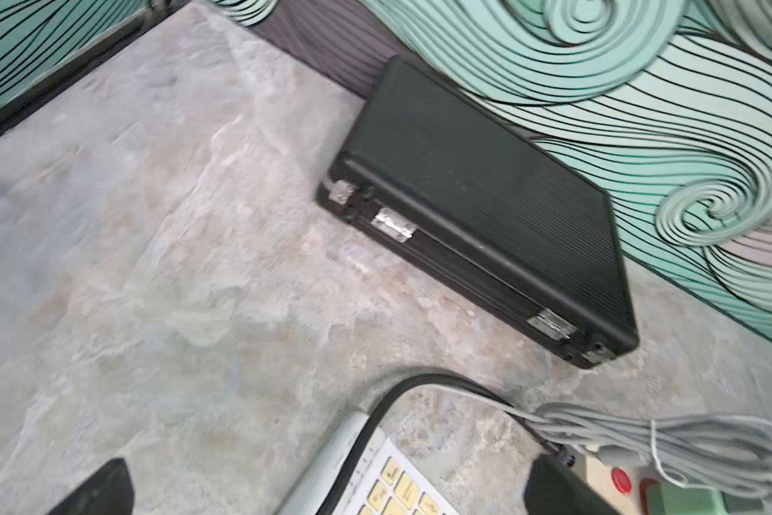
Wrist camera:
Before I go further, how long is the black box seen at [452, 189]? Roughly is fine. 29 centimetres
Say the depth of the black box seen at [452, 189]. Roughly is fine. 35 centimetres
